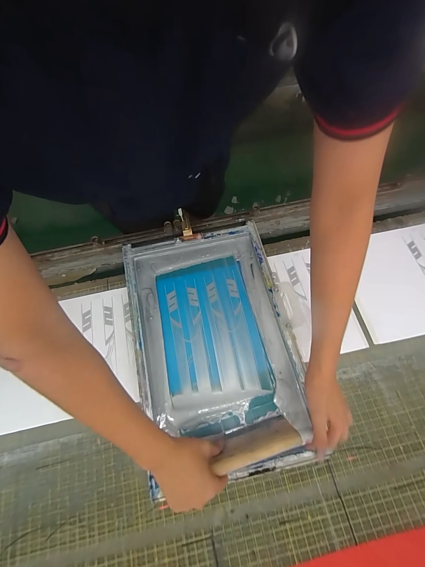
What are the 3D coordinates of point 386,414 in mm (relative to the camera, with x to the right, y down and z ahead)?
(412, 310, 569)

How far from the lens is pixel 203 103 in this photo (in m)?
0.250

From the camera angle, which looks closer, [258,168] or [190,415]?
[190,415]

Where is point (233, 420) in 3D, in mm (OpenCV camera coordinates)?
(49, 322, 565)

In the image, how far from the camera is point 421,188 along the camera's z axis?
76.7cm

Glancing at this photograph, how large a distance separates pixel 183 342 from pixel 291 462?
35.2 cm

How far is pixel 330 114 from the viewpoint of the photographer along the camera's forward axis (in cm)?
21.7

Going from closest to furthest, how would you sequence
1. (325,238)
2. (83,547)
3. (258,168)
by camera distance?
(325,238) < (83,547) < (258,168)

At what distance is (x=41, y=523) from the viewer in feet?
1.672

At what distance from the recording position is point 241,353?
617 mm

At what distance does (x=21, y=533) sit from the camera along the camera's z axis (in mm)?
507

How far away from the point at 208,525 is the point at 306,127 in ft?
6.525

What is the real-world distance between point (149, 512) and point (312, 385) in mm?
448

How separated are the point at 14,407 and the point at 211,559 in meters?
0.639

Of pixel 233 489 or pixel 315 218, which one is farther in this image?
pixel 233 489

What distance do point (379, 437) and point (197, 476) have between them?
0.441 m

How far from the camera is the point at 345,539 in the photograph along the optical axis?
491mm

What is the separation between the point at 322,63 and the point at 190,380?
1.962ft

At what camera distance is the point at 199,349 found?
624mm

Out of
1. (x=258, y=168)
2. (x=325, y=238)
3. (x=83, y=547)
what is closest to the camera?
(x=325, y=238)

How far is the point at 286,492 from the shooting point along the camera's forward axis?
519 millimetres

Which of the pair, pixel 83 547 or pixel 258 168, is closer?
pixel 83 547

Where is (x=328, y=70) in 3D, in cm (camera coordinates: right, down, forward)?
(9.5, -17.4, 19.6)
